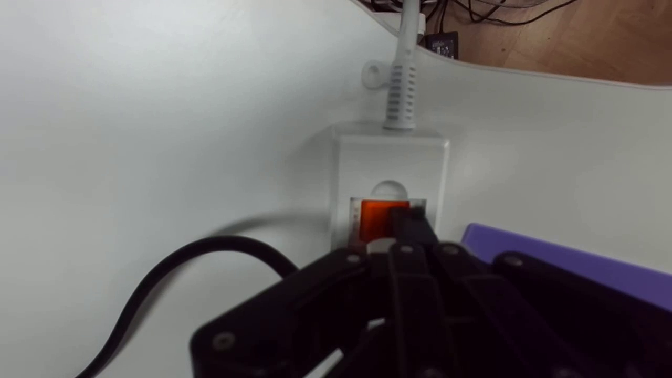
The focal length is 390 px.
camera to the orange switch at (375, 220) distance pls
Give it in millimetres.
176 mm

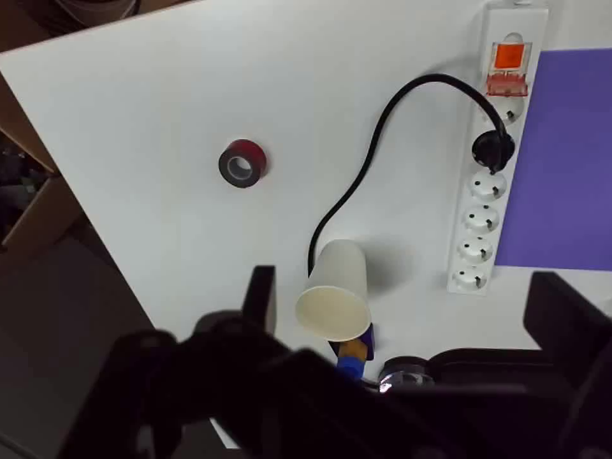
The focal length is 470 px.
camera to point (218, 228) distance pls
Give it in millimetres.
633 mm

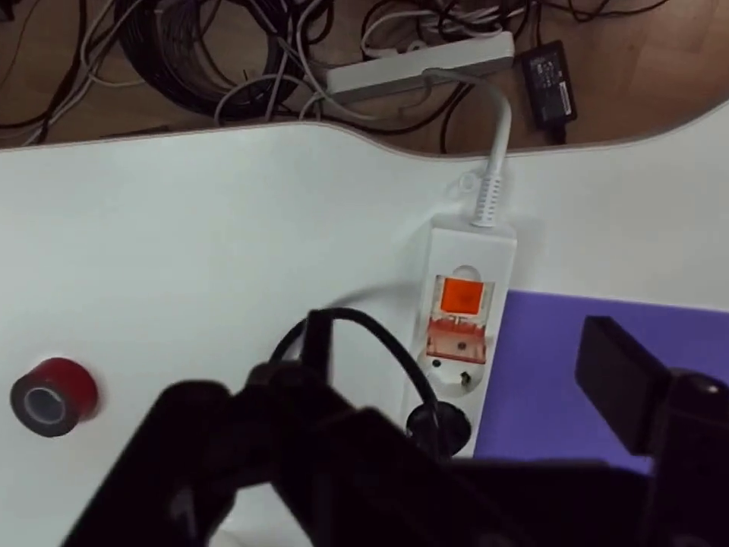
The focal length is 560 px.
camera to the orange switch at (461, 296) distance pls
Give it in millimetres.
322 mm

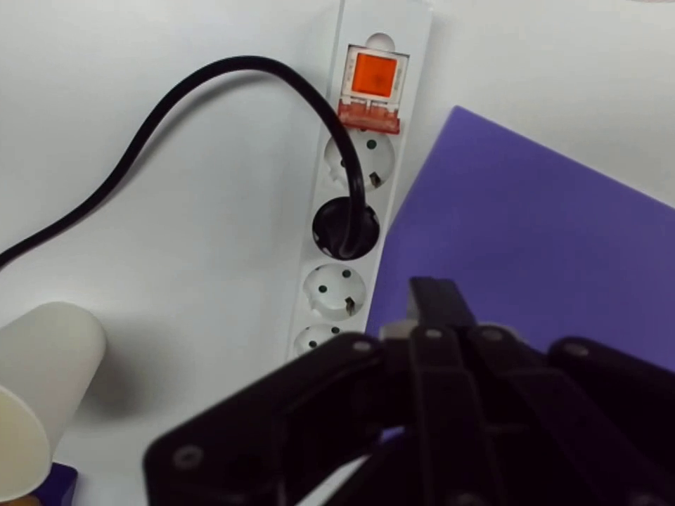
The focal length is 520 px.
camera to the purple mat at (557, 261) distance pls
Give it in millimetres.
354 mm

